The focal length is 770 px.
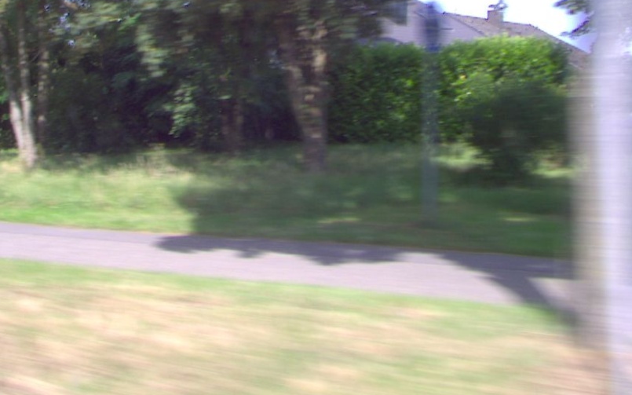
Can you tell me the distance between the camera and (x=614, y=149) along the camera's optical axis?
4.30 meters

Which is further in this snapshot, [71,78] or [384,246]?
[71,78]

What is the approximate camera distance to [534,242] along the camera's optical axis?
28.5 feet

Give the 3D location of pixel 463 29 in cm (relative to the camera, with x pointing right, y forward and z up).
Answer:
(757, 4125, 845)

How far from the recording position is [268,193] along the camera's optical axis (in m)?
10.9

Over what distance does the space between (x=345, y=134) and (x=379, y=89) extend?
1.75 m

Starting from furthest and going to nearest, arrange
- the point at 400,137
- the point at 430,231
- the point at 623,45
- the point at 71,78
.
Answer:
the point at 400,137, the point at 71,78, the point at 430,231, the point at 623,45

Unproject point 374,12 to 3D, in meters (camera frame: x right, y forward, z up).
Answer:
(0.69, 9.26, 2.12)

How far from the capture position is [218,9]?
30.0 ft

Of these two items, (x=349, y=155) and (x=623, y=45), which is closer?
(x=623, y=45)

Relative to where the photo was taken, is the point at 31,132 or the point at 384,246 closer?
the point at 384,246

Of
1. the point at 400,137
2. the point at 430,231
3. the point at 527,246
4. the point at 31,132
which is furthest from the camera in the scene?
the point at 400,137

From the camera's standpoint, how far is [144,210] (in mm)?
10810

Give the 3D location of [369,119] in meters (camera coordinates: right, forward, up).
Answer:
(1.63, 24.82, 2.38)

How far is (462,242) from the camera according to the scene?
880cm

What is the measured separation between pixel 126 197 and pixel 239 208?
5.96 feet

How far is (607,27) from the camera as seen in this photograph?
13.8 ft

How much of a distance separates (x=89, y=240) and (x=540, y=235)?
16.6ft

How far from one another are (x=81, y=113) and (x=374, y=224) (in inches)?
560

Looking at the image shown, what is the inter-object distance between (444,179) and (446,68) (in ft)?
40.6

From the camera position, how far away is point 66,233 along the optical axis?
944 centimetres

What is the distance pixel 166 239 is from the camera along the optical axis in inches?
356

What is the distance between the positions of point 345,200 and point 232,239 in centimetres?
268
